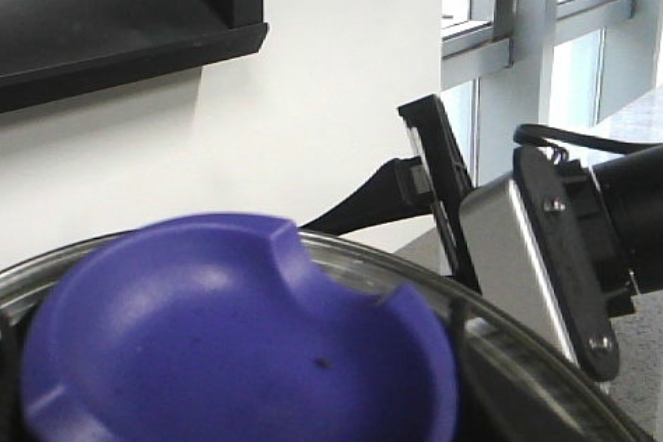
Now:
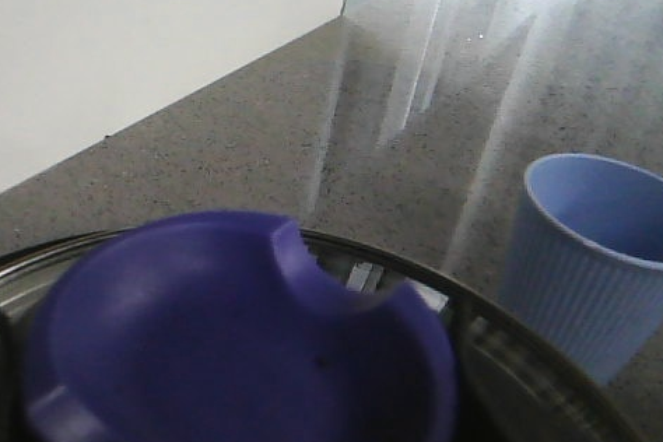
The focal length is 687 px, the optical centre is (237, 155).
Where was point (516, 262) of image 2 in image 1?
hidden
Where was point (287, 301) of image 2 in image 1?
moved
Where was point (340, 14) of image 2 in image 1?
hidden
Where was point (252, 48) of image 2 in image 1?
hidden
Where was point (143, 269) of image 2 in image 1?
moved
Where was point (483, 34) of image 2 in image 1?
hidden
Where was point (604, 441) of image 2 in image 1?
on the gripper
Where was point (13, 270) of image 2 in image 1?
moved
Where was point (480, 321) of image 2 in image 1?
on the gripper
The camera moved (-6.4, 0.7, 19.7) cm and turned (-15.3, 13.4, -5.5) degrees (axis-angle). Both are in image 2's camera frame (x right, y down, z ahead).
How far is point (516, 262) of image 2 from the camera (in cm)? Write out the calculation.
Same point in image 1: hidden, so can't triangulate
Estimated depth ≈ 34.8 cm
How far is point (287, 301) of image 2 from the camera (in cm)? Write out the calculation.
Same point in image 1: it moved, so can't triangulate
Estimated depth ≈ 11.7 cm
